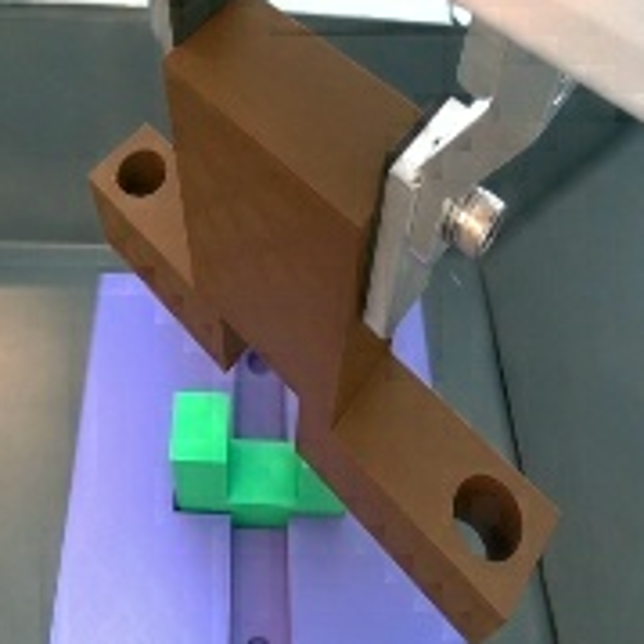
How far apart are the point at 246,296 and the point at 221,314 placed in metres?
0.023

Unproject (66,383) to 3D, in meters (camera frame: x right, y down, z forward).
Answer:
(-0.192, 0.035, 0.403)

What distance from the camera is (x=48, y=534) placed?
357mm

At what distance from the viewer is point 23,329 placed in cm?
41.6

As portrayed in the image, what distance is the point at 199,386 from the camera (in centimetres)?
36.0

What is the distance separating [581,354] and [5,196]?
17.46 inches

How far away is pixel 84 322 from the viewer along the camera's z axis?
0.426m

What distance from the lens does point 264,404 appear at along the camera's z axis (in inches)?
15.10

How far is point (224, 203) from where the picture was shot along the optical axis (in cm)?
14.3

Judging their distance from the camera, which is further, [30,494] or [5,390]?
[5,390]

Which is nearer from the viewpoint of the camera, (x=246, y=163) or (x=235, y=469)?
(x=246, y=163)

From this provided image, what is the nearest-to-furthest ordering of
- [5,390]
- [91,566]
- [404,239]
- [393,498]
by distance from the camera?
[404,239]
[393,498]
[91,566]
[5,390]

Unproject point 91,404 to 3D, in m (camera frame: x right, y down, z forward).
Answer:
(-0.147, 0.040, 0.344)

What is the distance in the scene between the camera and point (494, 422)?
44.1cm

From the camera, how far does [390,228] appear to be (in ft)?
0.379

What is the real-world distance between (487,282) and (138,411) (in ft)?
0.984

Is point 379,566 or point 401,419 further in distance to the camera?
point 379,566

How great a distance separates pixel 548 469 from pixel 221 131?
350 mm

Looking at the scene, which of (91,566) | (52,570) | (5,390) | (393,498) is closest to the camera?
(393,498)

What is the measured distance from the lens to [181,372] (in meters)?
0.363

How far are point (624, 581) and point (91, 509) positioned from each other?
1.054 feet

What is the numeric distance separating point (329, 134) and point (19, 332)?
1.239ft

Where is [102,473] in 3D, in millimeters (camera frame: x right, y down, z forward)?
(-133, 69, 328)
